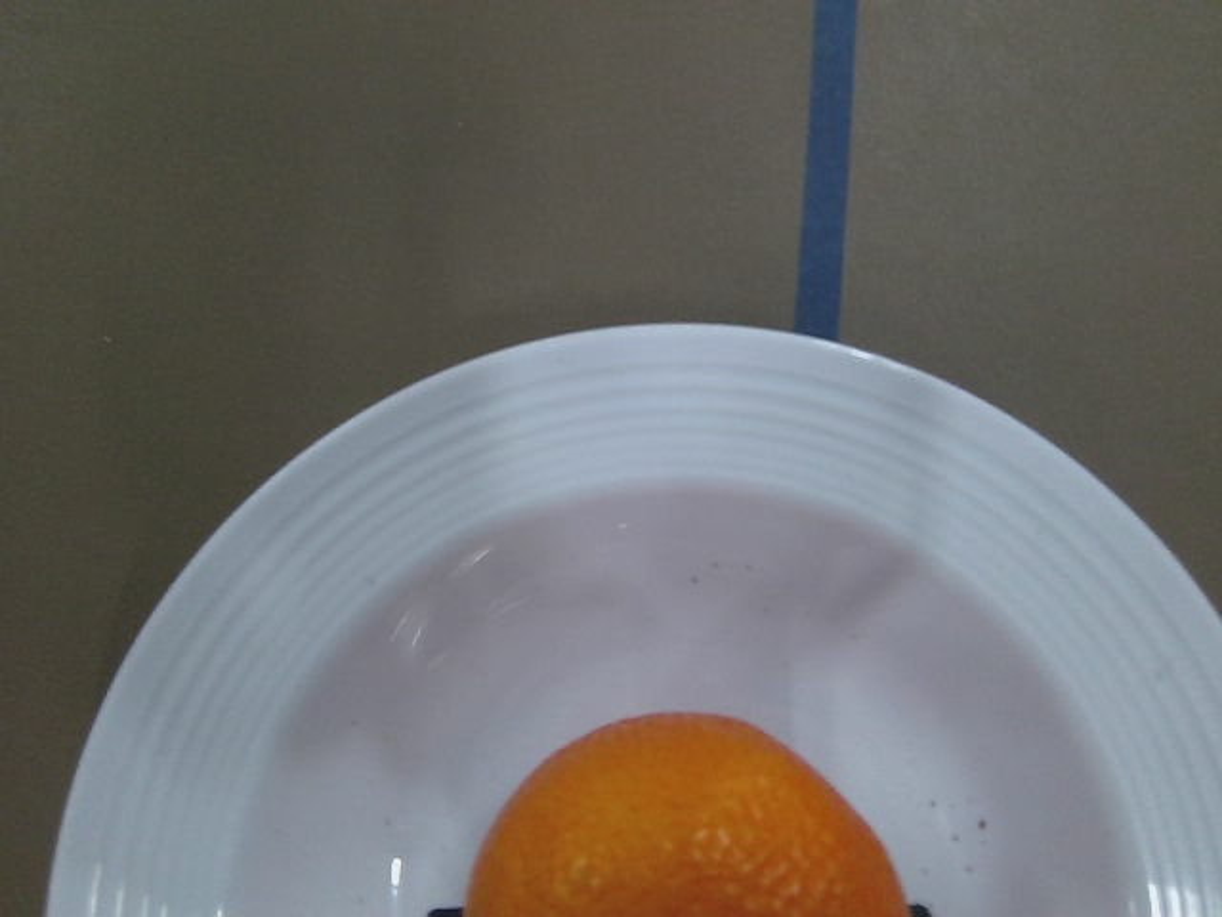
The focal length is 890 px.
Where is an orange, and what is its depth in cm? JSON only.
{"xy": [686, 824], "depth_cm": 13.2}
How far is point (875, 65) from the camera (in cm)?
20.1
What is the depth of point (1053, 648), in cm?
16.1
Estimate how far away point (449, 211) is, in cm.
19.9
